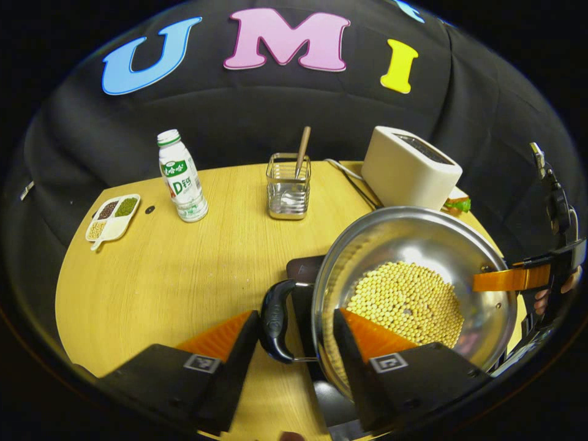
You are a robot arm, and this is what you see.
wooden table position in the image = x=161, y=282
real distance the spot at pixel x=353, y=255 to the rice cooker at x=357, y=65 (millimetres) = no rice cooker in view
depth of the stainless steel pot at x=414, y=288 (millimetres) = 217
